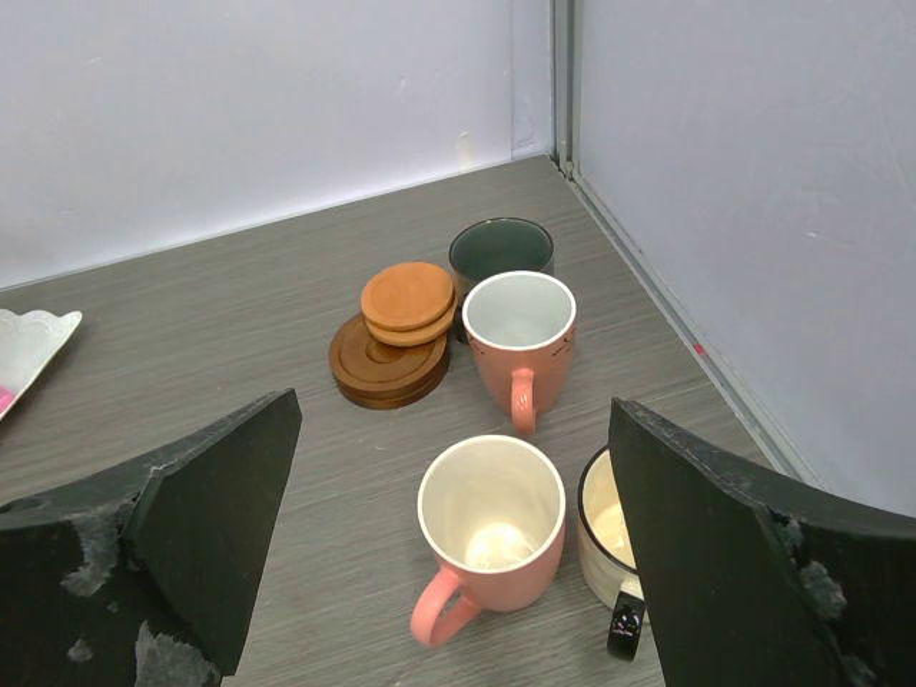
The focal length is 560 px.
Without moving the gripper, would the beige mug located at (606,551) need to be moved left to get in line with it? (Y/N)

Y

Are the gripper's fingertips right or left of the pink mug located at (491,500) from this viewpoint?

left

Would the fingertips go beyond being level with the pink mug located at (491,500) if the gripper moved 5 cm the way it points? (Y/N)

N

